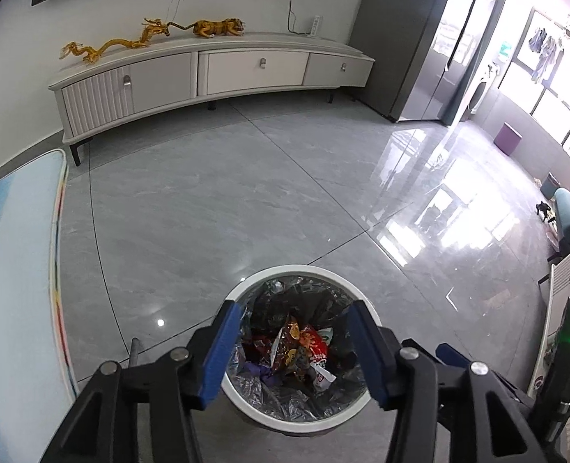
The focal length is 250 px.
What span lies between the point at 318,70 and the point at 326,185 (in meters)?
0.80

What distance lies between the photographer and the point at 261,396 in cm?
28.2

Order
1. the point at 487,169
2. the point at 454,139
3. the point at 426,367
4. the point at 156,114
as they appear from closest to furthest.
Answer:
the point at 426,367 → the point at 156,114 → the point at 487,169 → the point at 454,139

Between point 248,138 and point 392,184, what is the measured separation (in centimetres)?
68.2

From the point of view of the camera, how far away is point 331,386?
1.025ft

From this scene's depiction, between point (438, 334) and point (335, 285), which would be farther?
point (438, 334)

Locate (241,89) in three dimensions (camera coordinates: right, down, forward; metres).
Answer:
(-0.219, -0.703, 1.094)

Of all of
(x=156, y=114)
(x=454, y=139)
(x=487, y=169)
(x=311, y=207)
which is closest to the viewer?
(x=311, y=207)

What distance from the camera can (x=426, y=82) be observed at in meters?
1.32

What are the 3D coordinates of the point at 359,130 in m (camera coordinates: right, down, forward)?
(0.427, -0.588, 1.338)

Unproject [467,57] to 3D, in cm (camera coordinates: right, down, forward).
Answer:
(148.2, -147.0, 129.2)

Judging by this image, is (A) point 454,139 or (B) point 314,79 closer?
(B) point 314,79

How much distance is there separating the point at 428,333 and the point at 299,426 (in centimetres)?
58.3

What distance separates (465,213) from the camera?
3.541ft

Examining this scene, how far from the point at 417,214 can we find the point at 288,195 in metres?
0.56

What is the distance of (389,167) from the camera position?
1.15m

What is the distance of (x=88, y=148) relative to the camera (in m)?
0.87

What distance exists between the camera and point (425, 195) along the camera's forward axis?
1075 millimetres

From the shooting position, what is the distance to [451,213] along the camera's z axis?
104.2 centimetres

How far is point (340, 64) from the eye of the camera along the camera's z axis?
1258 mm

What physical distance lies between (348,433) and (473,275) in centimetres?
79.8

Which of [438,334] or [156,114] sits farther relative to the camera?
[156,114]

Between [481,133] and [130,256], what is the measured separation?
3.87 metres
